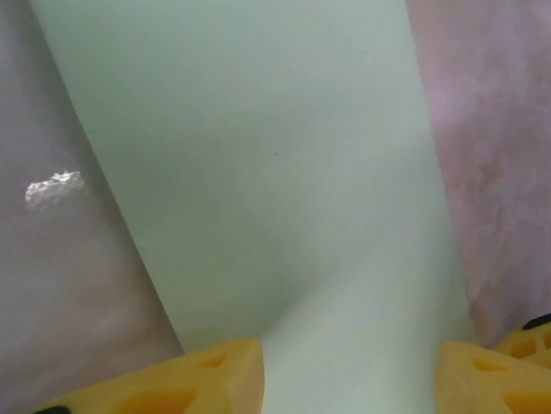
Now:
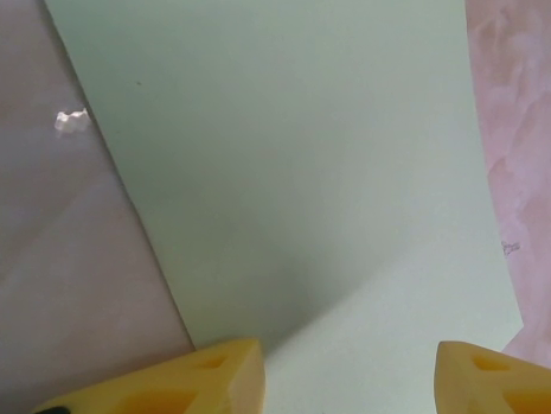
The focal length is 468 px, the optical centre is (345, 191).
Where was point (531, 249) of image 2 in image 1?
hidden
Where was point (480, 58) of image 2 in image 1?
[464, 209]
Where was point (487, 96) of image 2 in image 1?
[472, 236]
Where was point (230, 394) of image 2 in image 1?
on the gripper
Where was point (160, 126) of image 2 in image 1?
[239, 322]
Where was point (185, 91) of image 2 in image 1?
[255, 294]
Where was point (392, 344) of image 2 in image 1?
out of view
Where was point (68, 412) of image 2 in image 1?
on the gripper
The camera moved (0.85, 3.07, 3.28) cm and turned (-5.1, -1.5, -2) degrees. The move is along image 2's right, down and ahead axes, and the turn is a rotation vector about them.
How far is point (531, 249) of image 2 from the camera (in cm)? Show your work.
Match in image 1: hidden, so can't triangulate
Depth ≈ 16.4 cm
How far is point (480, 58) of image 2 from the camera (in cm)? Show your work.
Match in image 1: (464, 209)
Lens distortion: small
Without the rotation = (464, 209) rotated by (5.1, 1.5, 2) degrees = (477, 172)
Parallax in y = 172 - 58 = 114 px
Pixels from centre = 172 - 191 = -19 px
Depth = (focal length × move down - pixels from centre × move ahead) / parallax = (468 × 3.07 - (-19) × 3.28) / 114 = (1436.76 - (-62.32)) / 114 = 1499.08 / 114 = 13.1 cm
